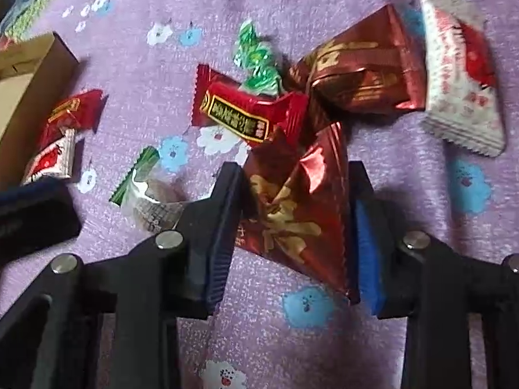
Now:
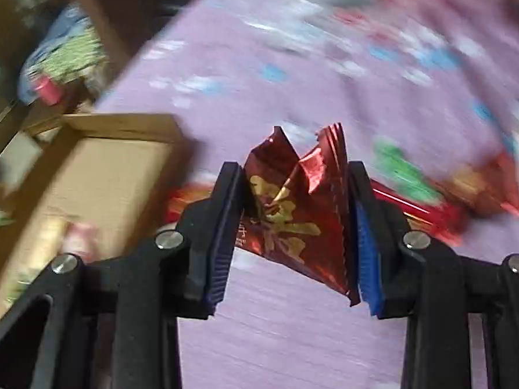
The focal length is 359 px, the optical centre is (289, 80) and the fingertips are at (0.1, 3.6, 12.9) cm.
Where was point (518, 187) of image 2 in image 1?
[422, 75]
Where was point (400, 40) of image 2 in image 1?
out of view
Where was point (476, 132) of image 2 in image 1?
[363, 2]
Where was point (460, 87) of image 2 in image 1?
out of view
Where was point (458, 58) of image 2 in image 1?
out of view
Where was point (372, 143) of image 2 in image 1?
[239, 33]
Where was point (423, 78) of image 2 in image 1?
out of view
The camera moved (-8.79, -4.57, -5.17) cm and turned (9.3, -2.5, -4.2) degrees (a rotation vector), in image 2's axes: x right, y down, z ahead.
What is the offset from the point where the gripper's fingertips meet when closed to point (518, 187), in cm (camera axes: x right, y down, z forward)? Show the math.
Match in image 1: (422, 75)
Lens distortion: too large to triangulate
Depth ~ 18.4 cm
Right of the camera ~ 14.4 cm
Down from the camera ~ 6.7 cm
Offset = (right, down, depth) - fingertips = (14.4, 6.7, 18.4) - (0.1, 3.6, 12.9) = (14.3, 3.1, 5.5) cm
Between the fingers? no
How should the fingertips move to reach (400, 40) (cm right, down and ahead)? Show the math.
Match in image 1: out of view, so can't triangulate
Depth ~ 35.6 cm
Right of the camera ~ 11.4 cm
Down from the camera ~ -4.1 cm
Offset = (right, down, depth) - fingertips = (11.4, -4.1, 35.6) - (0.1, 3.6, 12.9) = (11.3, -7.7, 22.7) cm
Between the fingers? no
